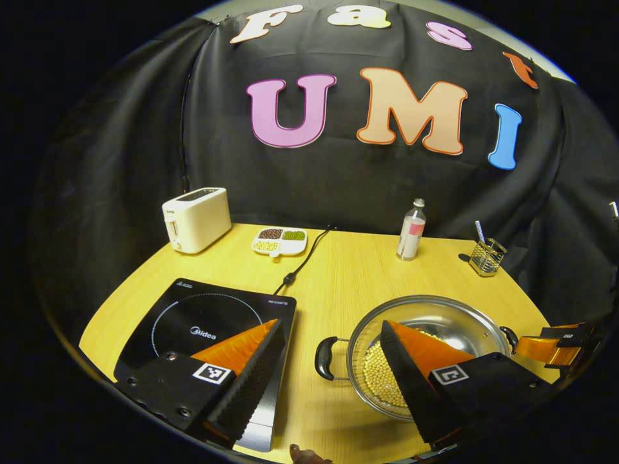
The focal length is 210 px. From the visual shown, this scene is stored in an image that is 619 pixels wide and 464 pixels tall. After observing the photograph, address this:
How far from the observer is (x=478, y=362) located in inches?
2.10

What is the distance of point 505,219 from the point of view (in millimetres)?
534

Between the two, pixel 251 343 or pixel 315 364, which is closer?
pixel 251 343

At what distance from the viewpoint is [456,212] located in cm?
60.6

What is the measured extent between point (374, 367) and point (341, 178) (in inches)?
23.04

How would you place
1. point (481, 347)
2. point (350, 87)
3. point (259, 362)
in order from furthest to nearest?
point (350, 87), point (481, 347), point (259, 362)

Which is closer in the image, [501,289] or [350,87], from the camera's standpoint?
[501,289]

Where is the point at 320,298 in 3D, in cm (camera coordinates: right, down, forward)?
(1.9, 15.6, 40.4)

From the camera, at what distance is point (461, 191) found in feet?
1.814

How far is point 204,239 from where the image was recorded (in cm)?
56.8

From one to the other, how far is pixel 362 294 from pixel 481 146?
2.131 ft

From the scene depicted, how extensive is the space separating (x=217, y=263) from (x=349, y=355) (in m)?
0.437

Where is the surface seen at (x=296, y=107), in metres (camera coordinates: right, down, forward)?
(-0.055, -0.444, 0.543)

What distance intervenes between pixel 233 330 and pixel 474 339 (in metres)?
0.396

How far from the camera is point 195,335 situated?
23.7 cm

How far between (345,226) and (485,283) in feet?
1.660

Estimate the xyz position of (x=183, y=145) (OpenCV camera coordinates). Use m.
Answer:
(-0.531, -0.401, 0.664)

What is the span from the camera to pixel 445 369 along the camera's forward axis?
0.058 m

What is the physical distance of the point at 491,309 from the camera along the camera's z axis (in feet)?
1.016

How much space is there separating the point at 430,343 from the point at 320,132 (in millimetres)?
639

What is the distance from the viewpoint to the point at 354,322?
34.0cm

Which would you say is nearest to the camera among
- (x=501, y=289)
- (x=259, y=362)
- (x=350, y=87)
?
(x=259, y=362)
